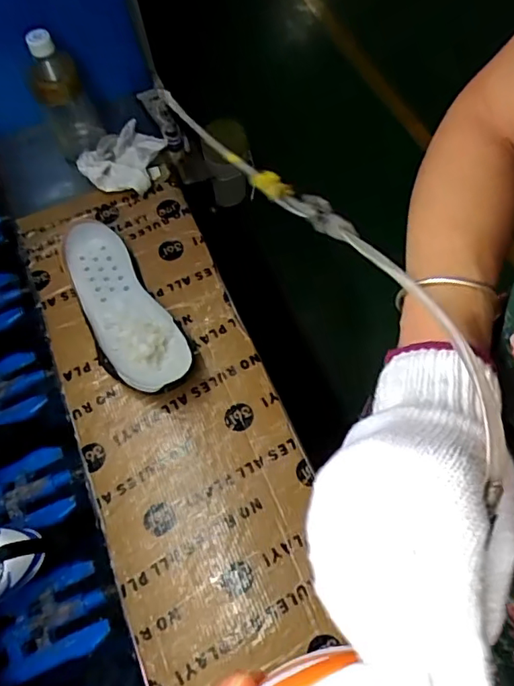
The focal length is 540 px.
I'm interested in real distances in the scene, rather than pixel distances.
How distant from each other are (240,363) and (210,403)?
0.061 metres

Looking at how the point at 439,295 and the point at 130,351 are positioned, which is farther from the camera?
the point at 130,351

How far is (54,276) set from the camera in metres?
0.706

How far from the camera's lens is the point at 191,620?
1.763 ft

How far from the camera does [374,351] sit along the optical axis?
1.577 m

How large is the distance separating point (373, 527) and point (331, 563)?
25 mm

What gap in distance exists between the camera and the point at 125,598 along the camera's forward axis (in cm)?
54.9

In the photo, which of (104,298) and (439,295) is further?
(104,298)

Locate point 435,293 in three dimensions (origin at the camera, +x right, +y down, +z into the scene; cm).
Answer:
(10.1, -2.8, 30.5)

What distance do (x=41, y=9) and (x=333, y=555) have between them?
1.033 m

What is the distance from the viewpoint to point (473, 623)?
0.193 meters

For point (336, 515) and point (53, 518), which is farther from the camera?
point (53, 518)

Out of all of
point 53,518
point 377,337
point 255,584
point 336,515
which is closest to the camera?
point 336,515

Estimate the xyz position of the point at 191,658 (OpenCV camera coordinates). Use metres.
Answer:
(-0.063, 0.303, 0.521)

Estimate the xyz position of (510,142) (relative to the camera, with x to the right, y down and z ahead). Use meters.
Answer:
(0.154, -0.122, 0.329)

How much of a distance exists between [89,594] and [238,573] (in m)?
0.168

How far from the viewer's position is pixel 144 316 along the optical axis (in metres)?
0.659

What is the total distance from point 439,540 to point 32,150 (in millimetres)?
791

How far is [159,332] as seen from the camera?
634 millimetres

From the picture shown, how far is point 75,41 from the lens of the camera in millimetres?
1000

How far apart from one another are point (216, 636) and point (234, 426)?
0.698 ft

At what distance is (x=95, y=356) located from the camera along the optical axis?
65.8 centimetres

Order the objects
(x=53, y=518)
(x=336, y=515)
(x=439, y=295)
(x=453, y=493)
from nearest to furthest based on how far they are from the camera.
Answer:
(x=453, y=493)
(x=336, y=515)
(x=439, y=295)
(x=53, y=518)
